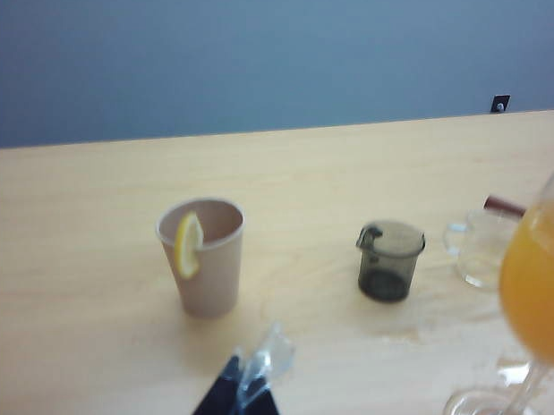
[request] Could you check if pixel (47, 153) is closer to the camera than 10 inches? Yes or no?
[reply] No
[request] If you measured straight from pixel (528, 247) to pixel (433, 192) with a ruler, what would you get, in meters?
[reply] About 0.394 meters apart.
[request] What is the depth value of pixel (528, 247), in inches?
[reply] Roughly 7.6 inches.
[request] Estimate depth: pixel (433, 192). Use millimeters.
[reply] The camera is 572 millimeters from pixel (433, 192).
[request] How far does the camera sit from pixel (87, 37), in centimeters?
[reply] Its depth is about 115.5 centimeters.
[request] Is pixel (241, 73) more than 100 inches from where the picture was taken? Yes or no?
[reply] No
